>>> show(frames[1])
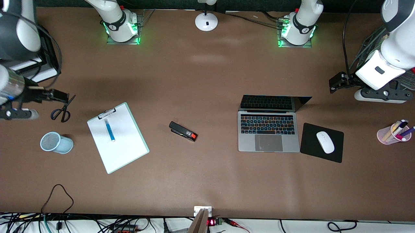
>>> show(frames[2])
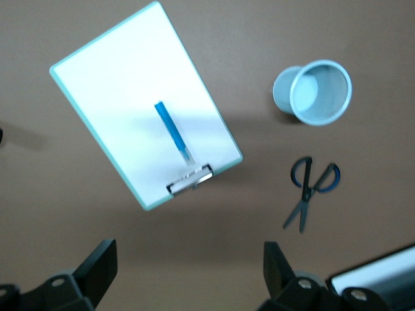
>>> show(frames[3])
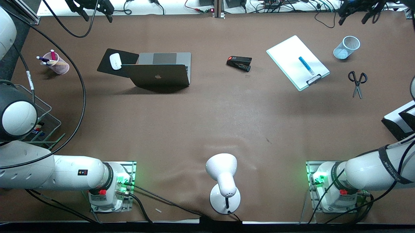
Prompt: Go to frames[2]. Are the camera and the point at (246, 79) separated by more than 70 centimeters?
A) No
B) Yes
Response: A

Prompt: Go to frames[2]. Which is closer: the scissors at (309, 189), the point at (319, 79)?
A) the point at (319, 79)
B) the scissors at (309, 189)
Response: A

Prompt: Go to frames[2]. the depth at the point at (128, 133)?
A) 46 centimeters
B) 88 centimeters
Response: A

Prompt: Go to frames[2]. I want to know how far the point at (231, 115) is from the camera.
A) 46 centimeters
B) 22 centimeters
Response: A

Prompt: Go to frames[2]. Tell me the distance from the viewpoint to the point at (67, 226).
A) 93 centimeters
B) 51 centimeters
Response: B

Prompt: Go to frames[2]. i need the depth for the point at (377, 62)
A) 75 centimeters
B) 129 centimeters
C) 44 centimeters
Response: C

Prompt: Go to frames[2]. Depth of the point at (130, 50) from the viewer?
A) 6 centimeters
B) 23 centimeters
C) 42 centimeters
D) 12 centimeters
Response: C

